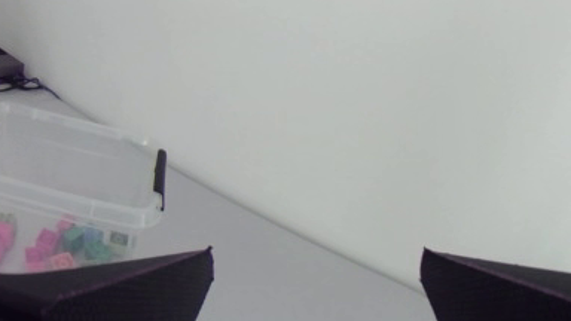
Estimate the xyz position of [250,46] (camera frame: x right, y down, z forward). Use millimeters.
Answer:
(-74, -231, 660)

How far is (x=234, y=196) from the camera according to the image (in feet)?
2.481

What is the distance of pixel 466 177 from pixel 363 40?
0.339 m

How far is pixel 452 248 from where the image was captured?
65.2 centimetres

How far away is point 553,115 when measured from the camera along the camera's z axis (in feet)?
1.713

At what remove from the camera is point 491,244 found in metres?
0.626

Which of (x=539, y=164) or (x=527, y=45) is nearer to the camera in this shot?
(x=527, y=45)

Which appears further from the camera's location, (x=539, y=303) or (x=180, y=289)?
(x=180, y=289)

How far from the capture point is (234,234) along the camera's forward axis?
64.4 centimetres

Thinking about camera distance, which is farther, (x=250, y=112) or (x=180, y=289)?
(x=250, y=112)

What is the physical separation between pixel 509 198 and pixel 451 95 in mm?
254

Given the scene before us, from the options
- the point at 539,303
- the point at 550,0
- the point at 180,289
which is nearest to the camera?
the point at 539,303

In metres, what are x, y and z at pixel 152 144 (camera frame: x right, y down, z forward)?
(-0.195, -0.024, 0.468)

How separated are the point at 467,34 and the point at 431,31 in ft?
0.232

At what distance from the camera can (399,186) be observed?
2.137ft

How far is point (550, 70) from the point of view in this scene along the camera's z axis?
50.2 centimetres

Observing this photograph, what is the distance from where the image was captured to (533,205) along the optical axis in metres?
0.579

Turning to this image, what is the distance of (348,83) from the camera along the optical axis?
627 mm

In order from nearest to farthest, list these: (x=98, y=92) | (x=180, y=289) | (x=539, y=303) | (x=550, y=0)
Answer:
(x=539, y=303), (x=180, y=289), (x=550, y=0), (x=98, y=92)

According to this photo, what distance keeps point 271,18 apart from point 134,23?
35.3 centimetres

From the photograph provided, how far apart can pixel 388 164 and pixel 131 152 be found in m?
0.468

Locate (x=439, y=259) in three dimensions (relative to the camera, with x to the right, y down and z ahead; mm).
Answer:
(42, 27, 84)

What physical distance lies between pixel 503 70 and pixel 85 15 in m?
1.017
